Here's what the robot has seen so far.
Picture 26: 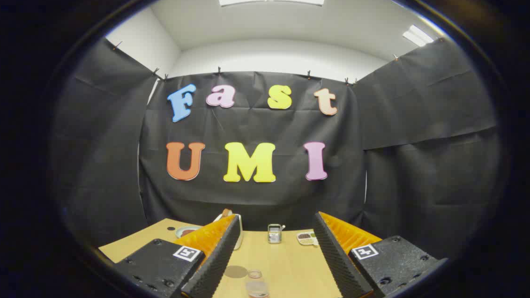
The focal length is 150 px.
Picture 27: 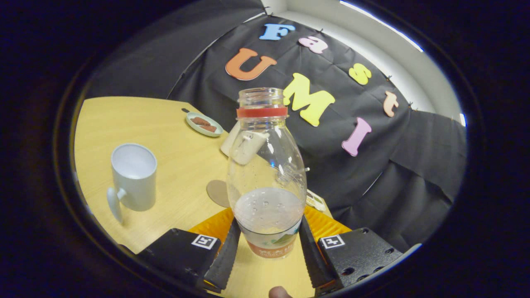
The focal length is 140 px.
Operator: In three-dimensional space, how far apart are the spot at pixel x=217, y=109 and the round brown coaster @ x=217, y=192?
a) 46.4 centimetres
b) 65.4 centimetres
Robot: b) 65.4 centimetres
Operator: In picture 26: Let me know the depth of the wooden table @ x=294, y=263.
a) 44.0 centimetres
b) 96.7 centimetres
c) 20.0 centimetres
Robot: a) 44.0 centimetres
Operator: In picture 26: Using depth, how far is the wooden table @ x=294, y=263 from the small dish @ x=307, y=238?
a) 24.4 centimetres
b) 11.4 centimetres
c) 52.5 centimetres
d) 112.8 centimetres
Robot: a) 24.4 centimetres
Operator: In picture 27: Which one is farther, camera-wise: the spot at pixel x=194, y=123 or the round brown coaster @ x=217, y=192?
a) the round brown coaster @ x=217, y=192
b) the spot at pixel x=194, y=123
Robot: b) the spot at pixel x=194, y=123
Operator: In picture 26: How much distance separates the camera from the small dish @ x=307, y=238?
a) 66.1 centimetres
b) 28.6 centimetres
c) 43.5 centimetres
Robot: a) 66.1 centimetres
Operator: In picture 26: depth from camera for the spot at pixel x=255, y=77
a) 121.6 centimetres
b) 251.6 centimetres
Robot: a) 121.6 centimetres
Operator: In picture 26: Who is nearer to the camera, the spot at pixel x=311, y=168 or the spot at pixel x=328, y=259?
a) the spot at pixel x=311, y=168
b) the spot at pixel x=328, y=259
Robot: b) the spot at pixel x=328, y=259
